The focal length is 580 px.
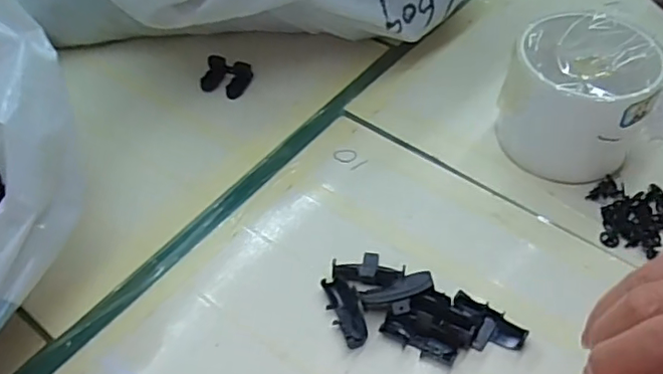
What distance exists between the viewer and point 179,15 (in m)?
0.367

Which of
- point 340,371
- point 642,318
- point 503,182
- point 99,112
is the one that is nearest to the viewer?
point 642,318

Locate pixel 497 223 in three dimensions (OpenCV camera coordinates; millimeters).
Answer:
(103, 23, 361)

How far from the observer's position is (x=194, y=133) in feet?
1.396

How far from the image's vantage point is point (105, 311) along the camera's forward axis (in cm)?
33.1

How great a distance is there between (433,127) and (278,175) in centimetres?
11.5

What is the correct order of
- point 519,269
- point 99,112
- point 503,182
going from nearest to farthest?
1. point 519,269
2. point 503,182
3. point 99,112

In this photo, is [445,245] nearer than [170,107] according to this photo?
Yes

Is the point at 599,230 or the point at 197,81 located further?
the point at 197,81

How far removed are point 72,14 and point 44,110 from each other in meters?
0.206

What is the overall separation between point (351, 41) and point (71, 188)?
251 millimetres

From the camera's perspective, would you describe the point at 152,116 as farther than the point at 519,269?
Yes

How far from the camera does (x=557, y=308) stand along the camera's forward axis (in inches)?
12.75

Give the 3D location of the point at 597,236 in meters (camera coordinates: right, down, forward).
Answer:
(0.160, 0.030, 0.350)

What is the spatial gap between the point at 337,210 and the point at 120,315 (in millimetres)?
141

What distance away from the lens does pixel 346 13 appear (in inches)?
15.60

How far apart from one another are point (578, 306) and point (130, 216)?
275mm

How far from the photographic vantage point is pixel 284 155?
402 millimetres

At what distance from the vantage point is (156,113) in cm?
43.3

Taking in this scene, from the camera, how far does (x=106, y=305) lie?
333 mm

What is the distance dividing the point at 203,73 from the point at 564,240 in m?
0.287

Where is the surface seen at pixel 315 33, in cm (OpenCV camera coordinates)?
(-1.2, -12.2, 46.4)

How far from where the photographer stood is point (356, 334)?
12.17 inches
